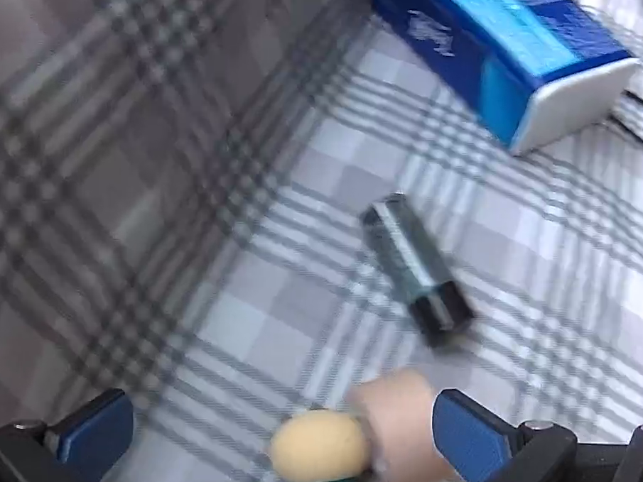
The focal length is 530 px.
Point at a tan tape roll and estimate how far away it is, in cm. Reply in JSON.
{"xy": [397, 438], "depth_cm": 17.2}
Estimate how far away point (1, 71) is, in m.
0.14
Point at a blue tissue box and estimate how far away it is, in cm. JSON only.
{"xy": [499, 37], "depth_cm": 24.3}
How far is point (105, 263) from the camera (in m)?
0.19
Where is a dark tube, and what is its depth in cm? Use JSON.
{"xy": [418, 271], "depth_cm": 22.2}
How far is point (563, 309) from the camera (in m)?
0.23
